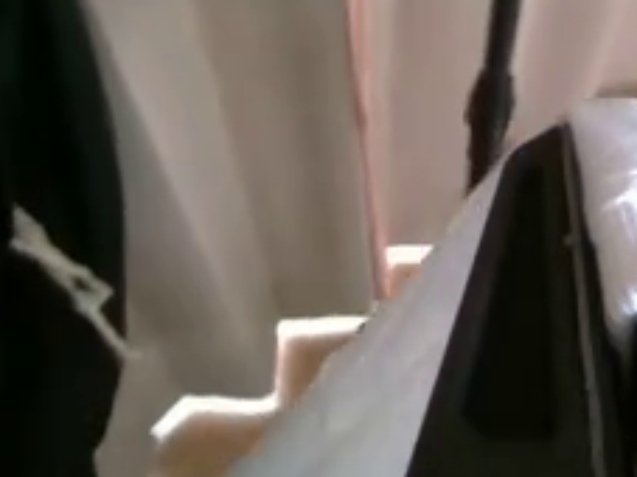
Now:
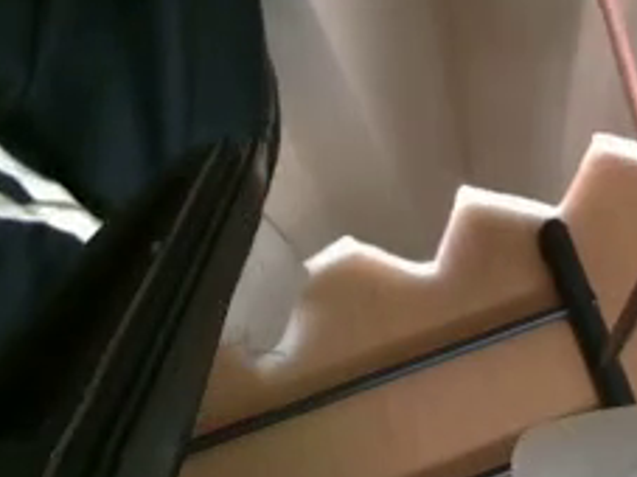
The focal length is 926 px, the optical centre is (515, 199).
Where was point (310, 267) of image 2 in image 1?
[158, 435]
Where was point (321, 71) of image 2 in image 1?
[147, 223]
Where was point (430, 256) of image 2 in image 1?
[269, 390]
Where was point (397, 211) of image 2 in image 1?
[228, 348]
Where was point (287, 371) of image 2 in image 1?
out of view
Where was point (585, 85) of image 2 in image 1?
[364, 195]
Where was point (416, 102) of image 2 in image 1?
[228, 240]
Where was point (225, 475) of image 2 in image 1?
out of view
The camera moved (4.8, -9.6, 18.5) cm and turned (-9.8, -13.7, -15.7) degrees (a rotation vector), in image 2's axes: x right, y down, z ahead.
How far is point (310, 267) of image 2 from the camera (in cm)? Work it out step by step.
Match in image 1: (158, 435)
Lens distortion: small
Corrected for the turn = (158, 435) rotated by (9.8, 13.7, 15.7) degrees = (373, 196)
Disparity in y = 196 - 267 = -71 px
Pixels from centre = 196 - 199 = -3 px
Depth = (focal length × move down - pixels from centre × move ahead) / disparity = (926 × (-9.6) - (-3) × 18.5) / (-71) = (-8889.6 - (-55.5)) / (-71) = -8834.1 / (-71) = 124.4 cm
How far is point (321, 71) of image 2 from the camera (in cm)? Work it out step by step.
Match in image 1: (147, 223)
Lens distortion: small
Corrected for the turn = (147, 223) rotated by (9.8, 13.7, 15.7) degrees = (407, 1)
Disparity in x = 407 - 321 = 86 px
Pixels from centre = 407 - 515 = -108 px
Depth = (focal length × move right - pixels from centre × move ahead) / disparity = (926 × 4.8 - (-108) × 18.5) / 86 = (4444.8 - (-1998)) / 86 = 6442.8 / 86 = 74.9 cm
